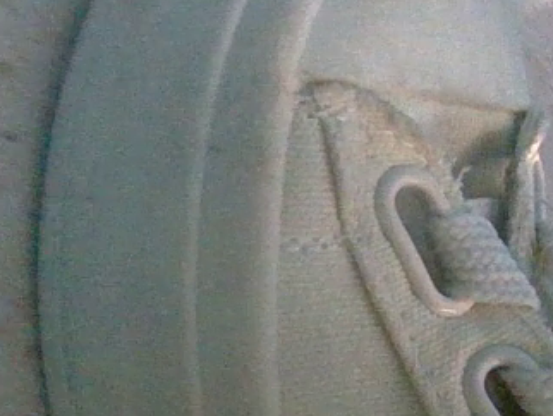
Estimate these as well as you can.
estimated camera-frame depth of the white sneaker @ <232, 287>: 92 mm
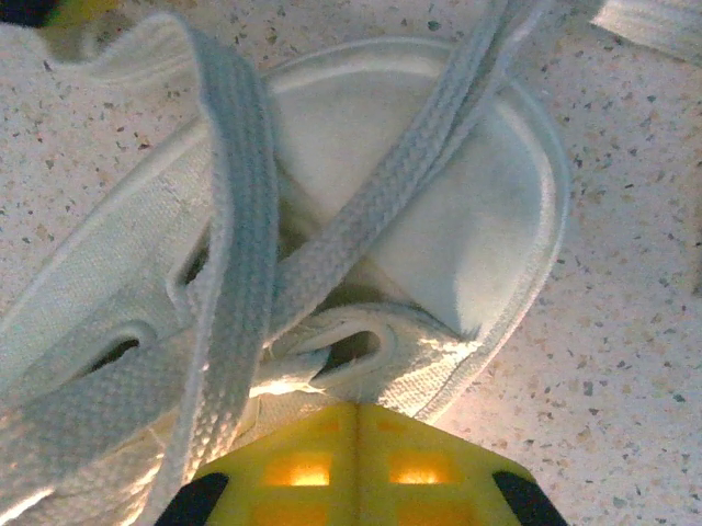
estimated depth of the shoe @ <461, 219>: 83 mm
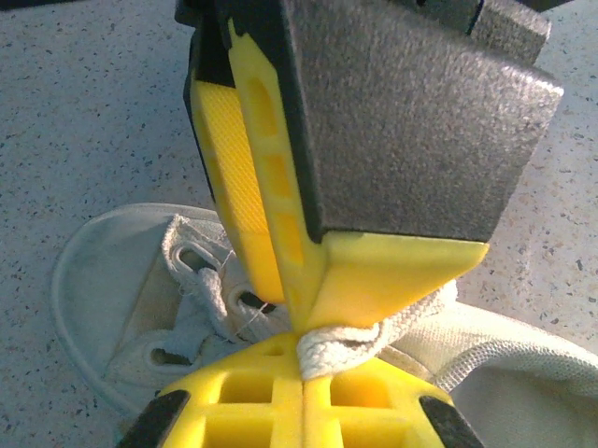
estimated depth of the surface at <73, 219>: 207 mm
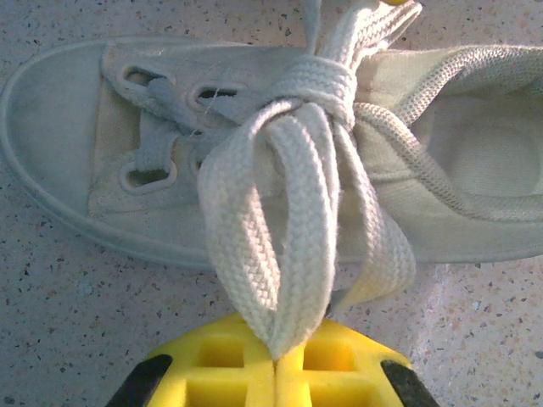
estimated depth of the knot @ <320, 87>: 75 mm
